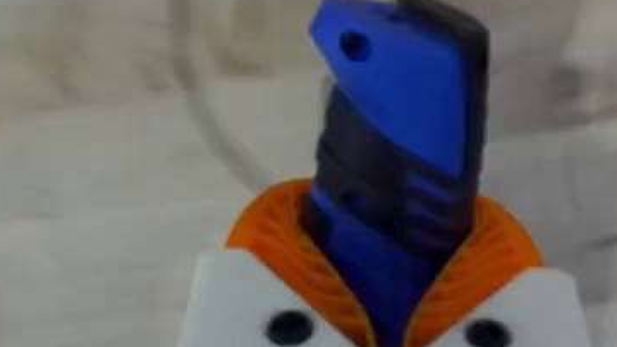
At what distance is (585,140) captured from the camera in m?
0.272

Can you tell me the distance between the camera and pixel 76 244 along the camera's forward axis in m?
0.308

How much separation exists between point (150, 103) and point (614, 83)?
202 mm

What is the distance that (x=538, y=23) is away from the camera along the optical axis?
0.255m

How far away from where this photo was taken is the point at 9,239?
1.014 ft

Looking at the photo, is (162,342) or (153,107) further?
(162,342)

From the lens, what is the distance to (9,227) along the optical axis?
307mm

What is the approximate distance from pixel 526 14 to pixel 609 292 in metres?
0.146

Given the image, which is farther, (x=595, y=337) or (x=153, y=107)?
(x=595, y=337)

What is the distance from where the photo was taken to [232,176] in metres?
0.290

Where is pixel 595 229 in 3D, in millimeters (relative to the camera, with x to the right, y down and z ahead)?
(136, 27, 287)

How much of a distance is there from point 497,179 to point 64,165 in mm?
195

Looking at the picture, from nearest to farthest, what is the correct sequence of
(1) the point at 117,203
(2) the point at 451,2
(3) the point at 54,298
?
(2) the point at 451,2 → (1) the point at 117,203 → (3) the point at 54,298

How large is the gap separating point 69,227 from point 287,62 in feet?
0.425

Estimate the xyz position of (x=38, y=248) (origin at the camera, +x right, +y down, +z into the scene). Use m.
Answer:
(-0.125, 0.035, 0.310)

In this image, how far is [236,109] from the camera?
0.912ft

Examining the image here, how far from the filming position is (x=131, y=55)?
0.892 feet

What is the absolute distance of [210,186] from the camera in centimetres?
29.2

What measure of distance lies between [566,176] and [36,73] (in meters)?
0.236

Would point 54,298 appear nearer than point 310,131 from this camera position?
No

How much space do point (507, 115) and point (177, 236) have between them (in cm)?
16.2

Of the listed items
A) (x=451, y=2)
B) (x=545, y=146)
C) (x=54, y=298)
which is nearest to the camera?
(x=451, y=2)

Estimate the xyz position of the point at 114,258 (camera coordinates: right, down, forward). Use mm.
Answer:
(-91, 40, 309)
